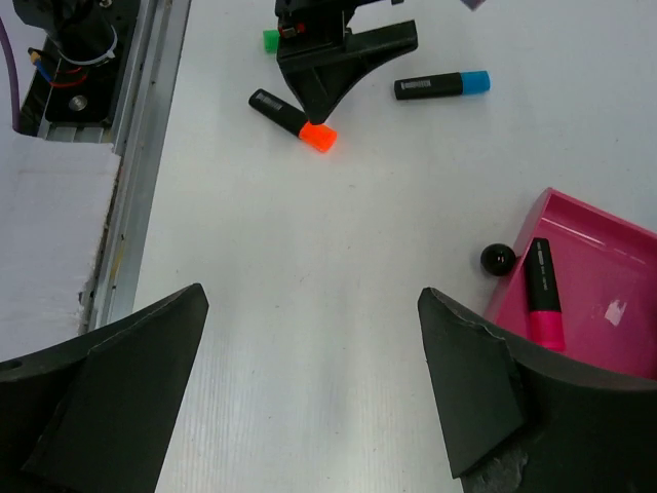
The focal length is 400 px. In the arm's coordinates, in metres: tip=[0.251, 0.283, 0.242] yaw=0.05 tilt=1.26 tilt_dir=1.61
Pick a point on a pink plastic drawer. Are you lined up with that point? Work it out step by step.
Pink plastic drawer: at (606, 256)
Where the gripper would land if it went straight down: (309, 363)
Gap right in the image ≈ 0.284 m
Gap up in the image ≈ 0.102 m
Image right, in the arm's axes = (cos(yaw), sin(yaw)) = (cos(0.05), sin(0.05)) = (0.999, 0.050)
Image up, in the arm's axes = (-sin(yaw), cos(yaw)) = (-0.050, 0.999)
Move = gap right · image right + gap up · image up = 0.284 · (0.999, 0.050) + 0.102 · (-0.050, 0.999) = (0.279, 0.116) m
Target = tip + move = (0.251, 0.283) + (0.279, 0.116) = (0.530, 0.399) m
Distance to move = √(0.279² + 0.116²) = 0.302 m
Lined up (within 0.02 m)? 0.302 ≥ 0.02, so no
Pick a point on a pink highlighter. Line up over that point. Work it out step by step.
Pink highlighter: at (546, 323)
Where the gripper would land if it went straight down: (309, 363)
Gap right in the image ≈ 0.205 m
Gap up in the image ≈ 0.033 m
Image right, in the arm's axes = (cos(yaw), sin(yaw)) = (cos(0.05), sin(0.05)) = (0.999, 0.050)
Image up, in the arm's axes = (-sin(yaw), cos(yaw)) = (-0.050, 0.999)
Move = gap right · image right + gap up · image up = 0.205 · (0.999, 0.050) + 0.033 · (-0.050, 0.999) = (0.203, 0.043) m
Target = tip + move = (0.251, 0.283) + (0.203, 0.043) = (0.454, 0.326) m
Distance to move = √(0.203² + 0.043²) = 0.208 m
Lined up already (within 0.02 m)? 0.208 ≥ 0.02, so no
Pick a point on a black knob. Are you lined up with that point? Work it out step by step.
Black knob: at (498, 257)
Where the gripper would land if it went straight down: (309, 363)
Gap right in the image ≈ 0.167 m
Gap up in the image ≈ 0.090 m
Image right, in the arm's axes = (cos(yaw), sin(yaw)) = (cos(0.05), sin(0.05)) = (0.999, 0.050)
Image up, in the arm's axes = (-sin(yaw), cos(yaw)) = (-0.050, 0.999)
Move = gap right · image right + gap up · image up = 0.167 · (0.999, 0.050) + 0.090 · (-0.050, 0.999) = (0.162, 0.098) m
Target = tip + move = (0.251, 0.283) + (0.162, 0.098) = (0.413, 0.381) m
Distance to move = √(0.162² + 0.098²) = 0.189 m
Lined up (within 0.02 m)? 0.189 ≥ 0.02, so no
